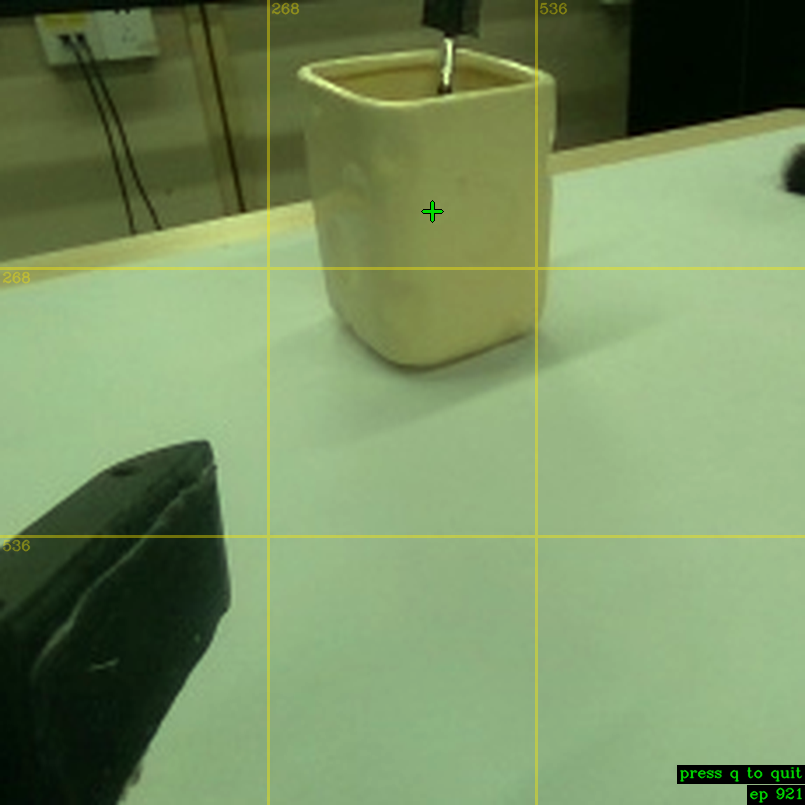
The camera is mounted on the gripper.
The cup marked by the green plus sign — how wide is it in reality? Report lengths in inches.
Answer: 3.8
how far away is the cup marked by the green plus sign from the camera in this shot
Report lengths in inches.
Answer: 10.8
